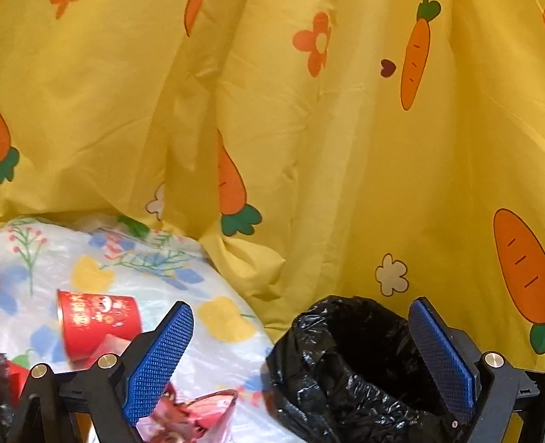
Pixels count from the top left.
pixel [286, 403] range from camera: 0.22 m.
closer to viewer pixel [199, 394] vs pixel [111, 176]: Pixel [199, 394].
pixel [510, 307] camera distance: 0.21 m.
farther of pixel [315, 102] and pixel [209, 160]: Pixel [209, 160].
pixel [353, 430] camera distance: 0.20 m.
measured distance pixel [286, 403] to pixel [209, 160]: 0.36 m.
